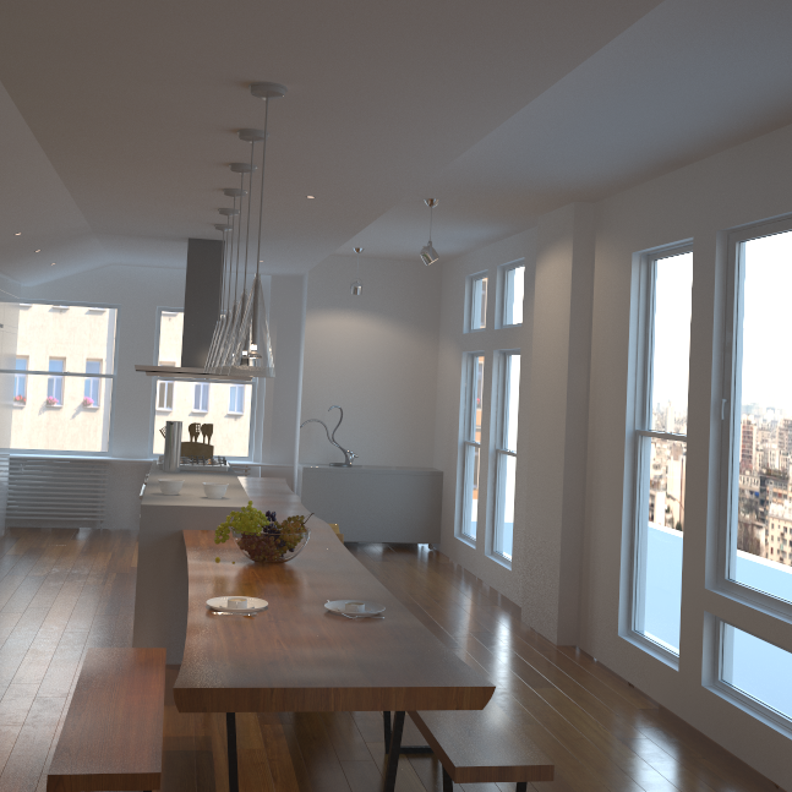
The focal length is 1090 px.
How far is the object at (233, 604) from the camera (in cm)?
391.2
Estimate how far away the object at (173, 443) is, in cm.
765.4
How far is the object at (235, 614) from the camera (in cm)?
377.7
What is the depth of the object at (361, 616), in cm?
384.4
